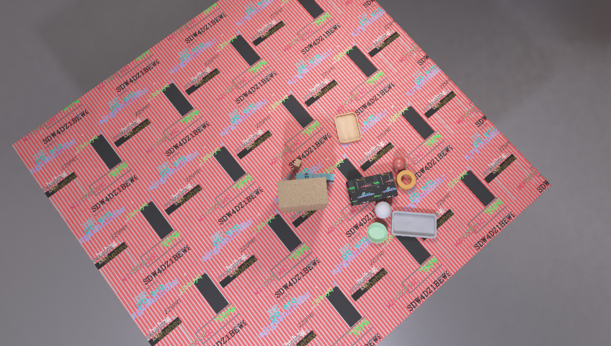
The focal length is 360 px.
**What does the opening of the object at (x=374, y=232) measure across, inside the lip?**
2 inches

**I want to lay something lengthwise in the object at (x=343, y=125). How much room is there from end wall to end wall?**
3 inches

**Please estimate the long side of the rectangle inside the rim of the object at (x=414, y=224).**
5 inches

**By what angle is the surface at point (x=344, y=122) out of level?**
0°

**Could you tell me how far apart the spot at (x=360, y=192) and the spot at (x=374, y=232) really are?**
5 inches

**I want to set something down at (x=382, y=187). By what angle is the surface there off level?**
0°

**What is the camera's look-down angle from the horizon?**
79°

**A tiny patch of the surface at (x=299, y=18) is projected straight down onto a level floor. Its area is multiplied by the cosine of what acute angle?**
0°

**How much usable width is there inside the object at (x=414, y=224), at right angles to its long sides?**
2 inches

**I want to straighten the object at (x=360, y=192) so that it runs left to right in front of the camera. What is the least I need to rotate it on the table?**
12°

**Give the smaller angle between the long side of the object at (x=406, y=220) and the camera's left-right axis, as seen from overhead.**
5°

